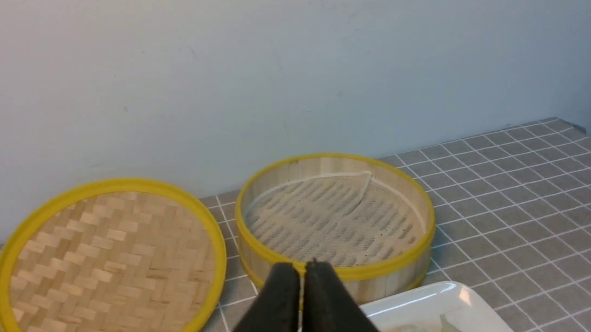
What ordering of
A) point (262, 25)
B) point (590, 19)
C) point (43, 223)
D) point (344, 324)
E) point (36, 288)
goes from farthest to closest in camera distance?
point (590, 19)
point (262, 25)
point (43, 223)
point (36, 288)
point (344, 324)

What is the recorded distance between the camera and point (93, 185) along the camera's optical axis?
645 millimetres

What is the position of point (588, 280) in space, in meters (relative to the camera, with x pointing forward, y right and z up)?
(0.615, 0.368, -0.145)

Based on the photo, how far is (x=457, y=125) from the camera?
0.908m

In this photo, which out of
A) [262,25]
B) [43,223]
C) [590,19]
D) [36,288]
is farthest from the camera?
[590,19]

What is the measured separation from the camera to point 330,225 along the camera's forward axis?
0.662m

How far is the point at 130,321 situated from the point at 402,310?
0.309 metres

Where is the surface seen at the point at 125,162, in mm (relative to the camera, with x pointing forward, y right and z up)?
(697, -242, 5)

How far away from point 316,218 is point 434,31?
0.361m

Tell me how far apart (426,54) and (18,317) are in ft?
2.216

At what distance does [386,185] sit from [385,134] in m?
0.163

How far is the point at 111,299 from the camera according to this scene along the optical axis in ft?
1.865

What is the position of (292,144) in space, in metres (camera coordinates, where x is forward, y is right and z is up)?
(0.790, -0.005, 0.034)

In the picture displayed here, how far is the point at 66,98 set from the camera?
2.035 ft

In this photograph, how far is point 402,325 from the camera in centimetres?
54.2

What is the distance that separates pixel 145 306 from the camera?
0.563 meters

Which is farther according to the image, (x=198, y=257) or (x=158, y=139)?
(x=158, y=139)

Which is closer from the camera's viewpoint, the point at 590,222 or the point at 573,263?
the point at 573,263

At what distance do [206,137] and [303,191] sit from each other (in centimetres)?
16.6

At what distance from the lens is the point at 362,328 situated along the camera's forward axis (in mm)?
84

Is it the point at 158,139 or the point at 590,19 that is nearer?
the point at 158,139

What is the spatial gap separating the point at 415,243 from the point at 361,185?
13.8cm

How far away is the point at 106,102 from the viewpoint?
642 mm
